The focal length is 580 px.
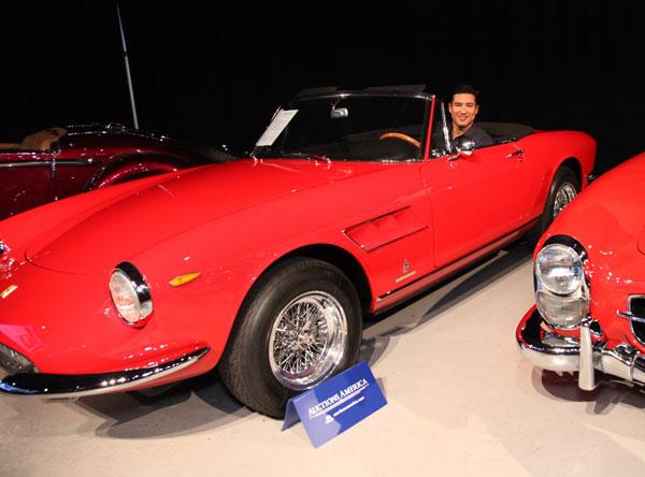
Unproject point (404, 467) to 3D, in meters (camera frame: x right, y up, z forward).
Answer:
(0.29, -0.82, 2.08)

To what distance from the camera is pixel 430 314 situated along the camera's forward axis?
128 inches

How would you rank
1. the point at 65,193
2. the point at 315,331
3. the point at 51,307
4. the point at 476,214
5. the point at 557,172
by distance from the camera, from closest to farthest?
the point at 51,307 → the point at 315,331 → the point at 476,214 → the point at 557,172 → the point at 65,193

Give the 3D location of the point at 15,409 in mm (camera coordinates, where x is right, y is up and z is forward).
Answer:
(-1392, -777, 2641)

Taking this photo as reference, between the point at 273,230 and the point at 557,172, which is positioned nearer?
the point at 273,230

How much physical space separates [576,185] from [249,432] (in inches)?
114

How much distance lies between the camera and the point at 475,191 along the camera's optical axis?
3.05 metres

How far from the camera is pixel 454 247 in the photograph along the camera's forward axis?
2984 millimetres

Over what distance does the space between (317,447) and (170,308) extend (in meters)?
0.79

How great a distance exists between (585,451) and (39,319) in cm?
200

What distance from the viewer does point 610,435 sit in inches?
84.4

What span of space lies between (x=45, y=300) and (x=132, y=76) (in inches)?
305

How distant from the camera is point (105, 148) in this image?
469 centimetres

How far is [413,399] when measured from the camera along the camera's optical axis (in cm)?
248

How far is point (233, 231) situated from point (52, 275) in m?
0.73

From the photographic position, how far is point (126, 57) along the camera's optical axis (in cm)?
857

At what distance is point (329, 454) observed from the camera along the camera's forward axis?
7.15 feet

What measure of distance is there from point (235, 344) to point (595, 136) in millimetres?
4738

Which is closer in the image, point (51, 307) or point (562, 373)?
point (51, 307)

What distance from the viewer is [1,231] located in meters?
2.71

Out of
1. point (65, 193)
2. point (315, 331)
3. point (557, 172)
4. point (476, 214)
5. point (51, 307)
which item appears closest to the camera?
point (51, 307)

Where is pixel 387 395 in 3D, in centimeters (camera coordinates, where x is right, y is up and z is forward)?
(28, -68, 252)

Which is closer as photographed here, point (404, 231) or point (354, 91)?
point (404, 231)
